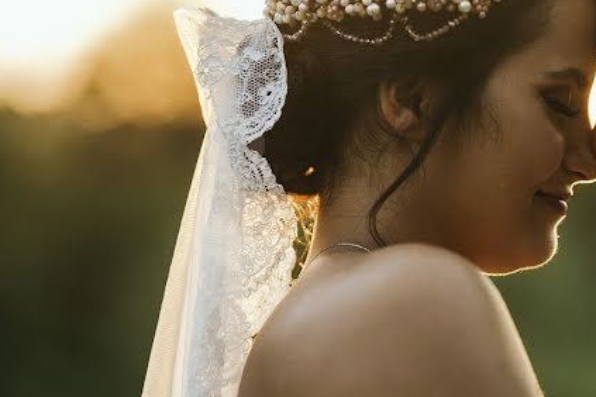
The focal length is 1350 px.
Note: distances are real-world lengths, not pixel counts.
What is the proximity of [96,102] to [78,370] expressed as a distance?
94.9 inches

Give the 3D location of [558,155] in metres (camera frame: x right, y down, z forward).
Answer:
(0.58, -0.10, 2.98)

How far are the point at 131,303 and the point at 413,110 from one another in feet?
31.5

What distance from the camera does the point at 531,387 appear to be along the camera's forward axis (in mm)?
2512

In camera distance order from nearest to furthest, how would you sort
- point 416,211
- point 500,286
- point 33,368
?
point 416,211
point 33,368
point 500,286

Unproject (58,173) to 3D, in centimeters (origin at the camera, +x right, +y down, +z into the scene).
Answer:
(-210, -22, 1196)

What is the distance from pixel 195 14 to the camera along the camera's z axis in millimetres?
3249

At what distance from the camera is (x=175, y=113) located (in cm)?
1287

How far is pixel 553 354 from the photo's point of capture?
1564 cm

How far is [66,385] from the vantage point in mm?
11790

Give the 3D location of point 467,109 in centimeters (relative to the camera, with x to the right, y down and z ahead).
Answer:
(37, -19, 291)

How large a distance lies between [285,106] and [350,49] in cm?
20

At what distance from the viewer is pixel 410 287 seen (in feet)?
8.26

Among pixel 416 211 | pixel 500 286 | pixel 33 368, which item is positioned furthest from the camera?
pixel 500 286

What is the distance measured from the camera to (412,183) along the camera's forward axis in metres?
2.91

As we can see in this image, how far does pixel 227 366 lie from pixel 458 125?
0.77 meters

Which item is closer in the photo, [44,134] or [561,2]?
[561,2]

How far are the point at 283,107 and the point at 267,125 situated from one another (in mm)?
77

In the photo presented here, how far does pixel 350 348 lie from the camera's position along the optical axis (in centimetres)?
249

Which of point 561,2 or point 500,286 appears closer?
point 561,2

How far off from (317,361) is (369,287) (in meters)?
0.17

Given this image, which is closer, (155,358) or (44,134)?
(155,358)

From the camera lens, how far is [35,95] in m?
11.6
